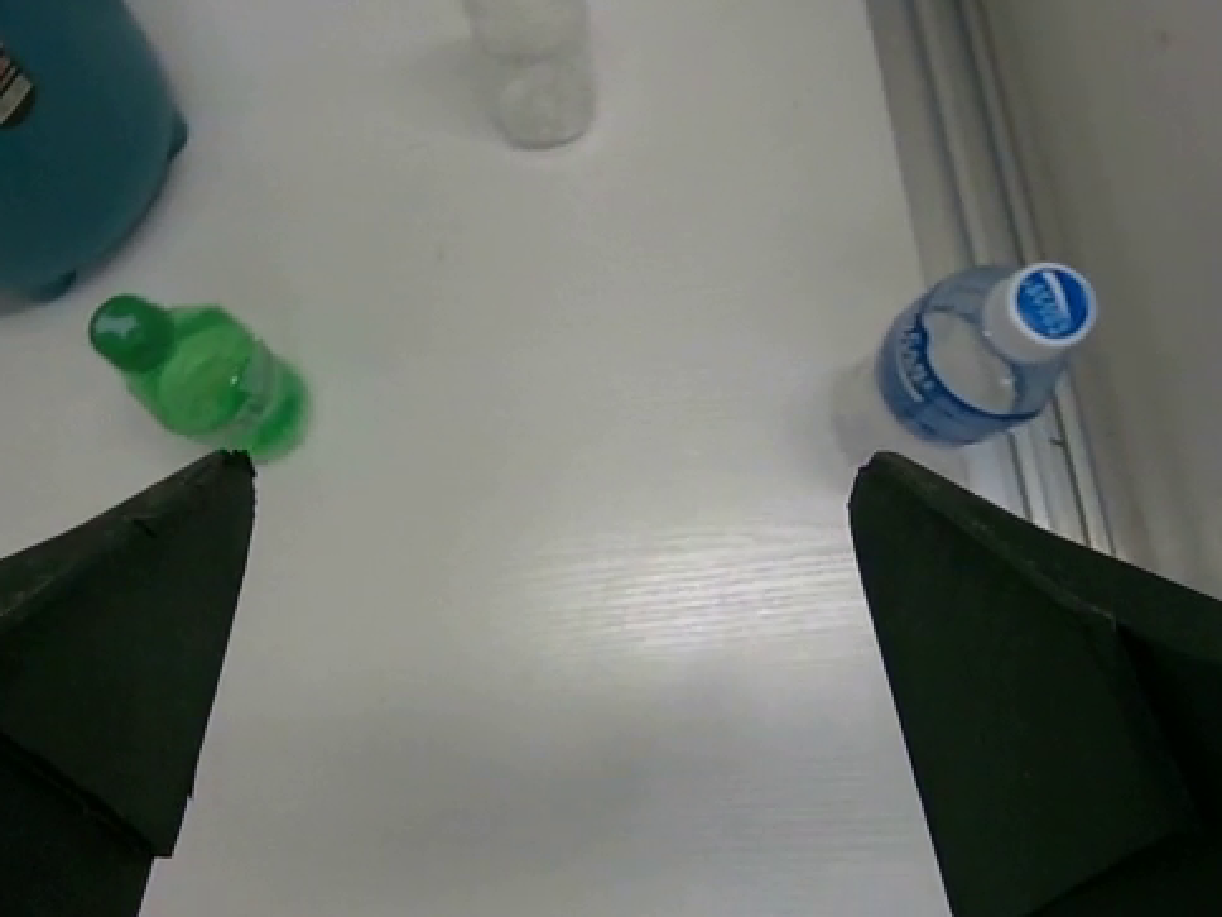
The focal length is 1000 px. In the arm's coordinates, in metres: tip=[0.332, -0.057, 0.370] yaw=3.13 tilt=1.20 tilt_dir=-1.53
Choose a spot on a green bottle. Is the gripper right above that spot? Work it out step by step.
Green bottle: at (203, 375)
Where the gripper would land: (647, 617)
Error right in the picture ≈ -0.196 m
Error up in the picture ≈ 0.103 m
Picture right, in the arm's axes = (cos(yaw), sin(yaw)) = (cos(3.13), sin(3.13)) = (-1.000, 0.012)
Picture up, in the arm's axes = (-sin(yaw), cos(yaw)) = (-0.012, -1.000)
Move = error right · picture right + error up · picture up = -0.196 · (-1.000, 0.012) + 0.103 · (-0.012, -1.000) = (0.195, -0.105) m
Target = tip + move = (0.332, -0.057) + (0.195, -0.105) = (0.527, -0.162) m
Length of the move = √(0.195² + (-0.105)²) = 0.221 m
Lined up (within 0.02 m)? 0.221 ≥ 0.02, so no
